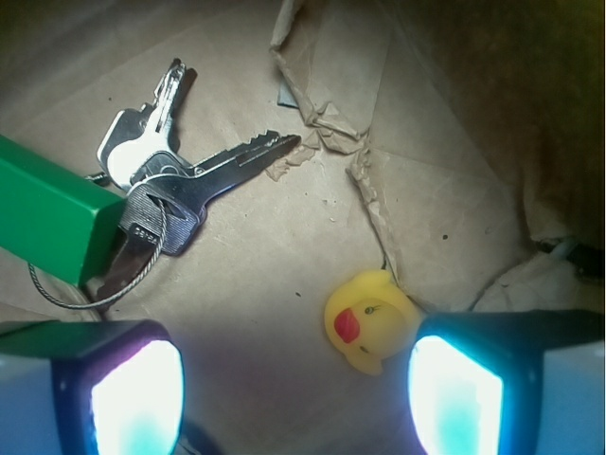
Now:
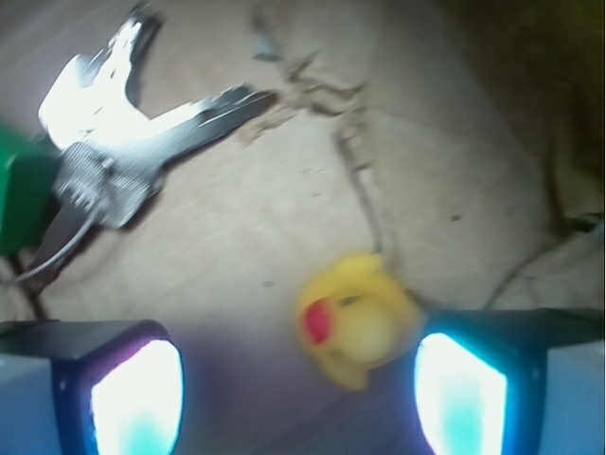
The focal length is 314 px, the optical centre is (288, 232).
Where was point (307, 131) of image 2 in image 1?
[324, 168]
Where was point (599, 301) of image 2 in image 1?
[560, 305]
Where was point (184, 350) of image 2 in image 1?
[231, 350]
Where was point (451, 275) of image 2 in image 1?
[441, 282]
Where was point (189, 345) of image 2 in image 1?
[237, 346]
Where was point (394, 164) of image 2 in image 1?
[395, 194]
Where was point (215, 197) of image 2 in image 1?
[251, 225]
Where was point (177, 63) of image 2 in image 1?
[213, 111]
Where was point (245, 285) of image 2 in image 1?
[279, 297]
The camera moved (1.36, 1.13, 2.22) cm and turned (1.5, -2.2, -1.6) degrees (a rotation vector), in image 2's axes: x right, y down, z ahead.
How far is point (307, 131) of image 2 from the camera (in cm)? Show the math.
Same point in image 1: (324, 168)
Lens distortion: small
With the camera's turn undone = (324, 168) rotated by (-1.5, 2.2, 1.6) degrees = (338, 177)
Disparity in y = 177 - 131 = 46 px
Pixels from centre = 177 - 232 = -55 px
Depth = (focal length * move down - pixels from centre * move ahead) / disparity = (314 * 1.13 - (-55) * 2.22) / 46 = (354.82 - (-122.1)) / 46 = 476.92 / 46 = 10.4 cm
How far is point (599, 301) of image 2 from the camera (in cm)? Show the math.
Same point in image 1: (560, 305)
Lens distortion: too large to triangulate
Depth by eye ~ 7.5 cm
